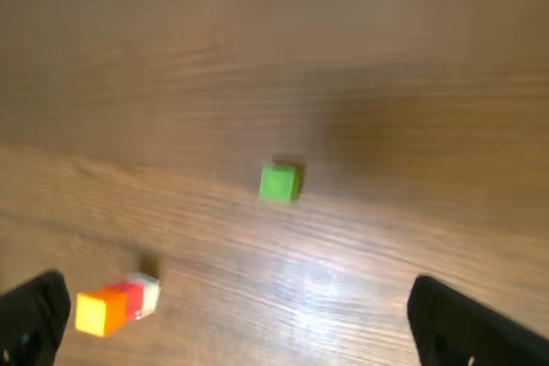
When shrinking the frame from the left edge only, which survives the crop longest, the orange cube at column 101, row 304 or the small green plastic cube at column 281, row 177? The small green plastic cube
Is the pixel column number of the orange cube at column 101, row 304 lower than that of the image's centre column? Yes
